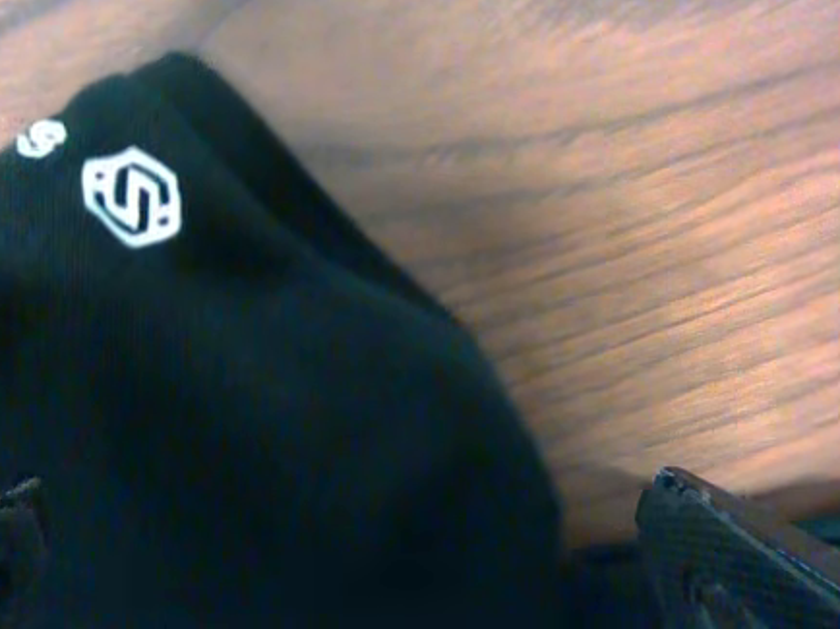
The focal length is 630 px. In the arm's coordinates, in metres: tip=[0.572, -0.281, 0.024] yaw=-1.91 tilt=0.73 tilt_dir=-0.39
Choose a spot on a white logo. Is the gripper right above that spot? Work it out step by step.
White logo: pixel (130, 184)
Spot straight below the gripper: (336, 494)
Error right in the image ≈ -0.043 m
Error up in the image ≈ 0.060 m
Image right, in the arm's axes = (cos(yaw), sin(yaw)) = (cos(-1.91), sin(-1.91)) = (-0.333, -0.943)
Image up, in the arm's axes = (-sin(yaw), cos(yaw)) = (0.943, -0.333)
Move = error right × image right + error up × image up = -0.043 × (-0.333, -0.943) + 0.060 × (0.943, -0.333) = (0.071, 0.021) m
New position = tip + move = (0.572, -0.281) + (0.071, 0.021) = (0.643, -0.260) m
Distance to move = √(0.071² + 0.021²) = 0.074 m
Lined up (within 0.02 m)? 0.074 ≥ 0.02, so no
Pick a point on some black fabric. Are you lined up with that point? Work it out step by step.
Black fabric: pixel (240, 397)
Spot straight below the gripper: (336, 494)
Error right in the image ≈ -0.019 m
Error up in the image ≈ 0.018 m
Image right, in the arm's axes = (cos(yaw), sin(yaw)) = (cos(-1.91), sin(-1.91)) = (-0.333, -0.943)
Image up, in the arm's axes = (-sin(yaw), cos(yaw)) = (0.943, -0.333)
Move = error right × image right + error up × image up = -0.019 × (-0.333, -0.943) + 0.018 × (0.943, -0.333) = (0.023, 0.012) m
New position = tip + move = (0.572, -0.281) + (0.023, 0.012) = (0.595, -0.269) m
Distance to move = √(0.023² + 0.012²) = 0.026 m
Lined up (within 0.02 m)? 0.026 ≥ 0.02, so no
